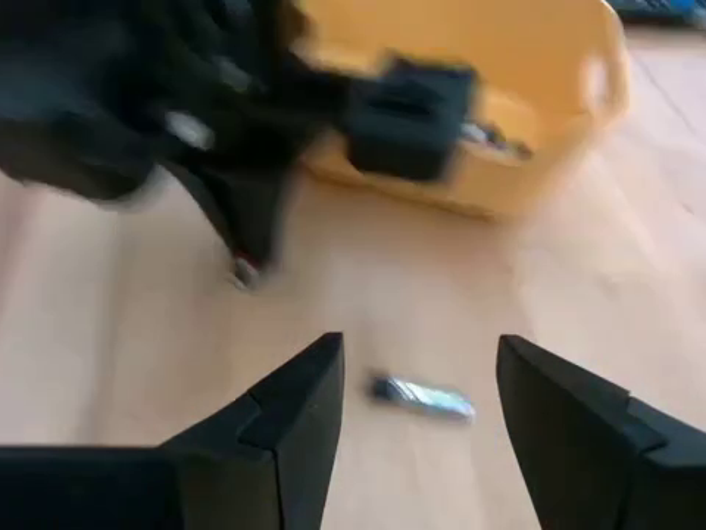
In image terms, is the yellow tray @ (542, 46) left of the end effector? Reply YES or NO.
NO.
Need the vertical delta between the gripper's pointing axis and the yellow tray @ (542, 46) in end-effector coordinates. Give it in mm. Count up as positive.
80
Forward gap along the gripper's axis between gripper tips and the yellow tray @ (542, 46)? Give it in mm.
217
